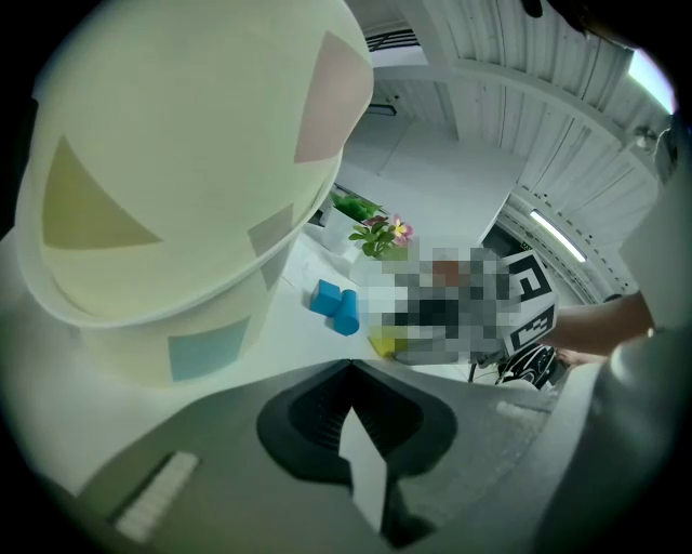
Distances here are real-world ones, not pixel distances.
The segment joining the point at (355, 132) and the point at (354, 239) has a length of 354.2 centimeters.
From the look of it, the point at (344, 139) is 6.4 centimeters from the camera.
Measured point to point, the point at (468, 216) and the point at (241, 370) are 258.6 centimeters apart.
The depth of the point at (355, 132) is 251.0 centimeters.
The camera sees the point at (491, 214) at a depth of 166.0 centimeters.
